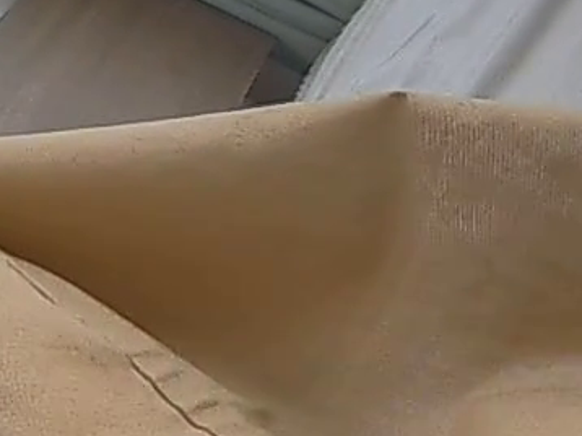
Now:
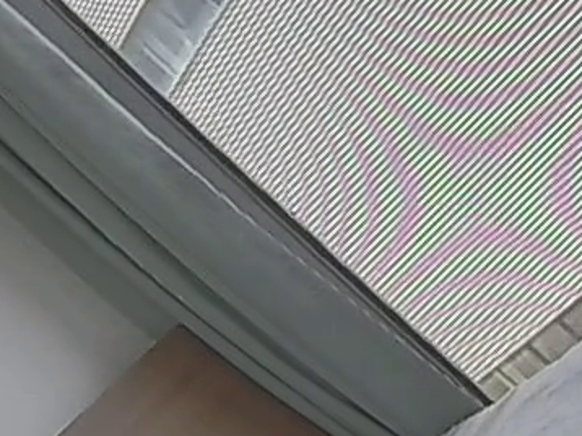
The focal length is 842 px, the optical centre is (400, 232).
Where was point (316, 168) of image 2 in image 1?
out of view
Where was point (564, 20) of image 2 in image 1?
out of view
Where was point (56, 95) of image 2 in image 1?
out of view
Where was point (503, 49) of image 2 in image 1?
out of view
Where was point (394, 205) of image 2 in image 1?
out of view
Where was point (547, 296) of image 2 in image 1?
out of view
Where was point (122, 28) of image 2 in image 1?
out of view
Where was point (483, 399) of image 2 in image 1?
out of view
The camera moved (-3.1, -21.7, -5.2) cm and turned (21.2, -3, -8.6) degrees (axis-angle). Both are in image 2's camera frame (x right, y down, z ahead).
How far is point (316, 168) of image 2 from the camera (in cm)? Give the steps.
Same point in image 1: out of view, so can't triangulate
Depth ≈ 147.0 cm
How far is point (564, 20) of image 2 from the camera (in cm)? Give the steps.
Same point in image 1: out of view, so can't triangulate
Depth ≈ 120.9 cm
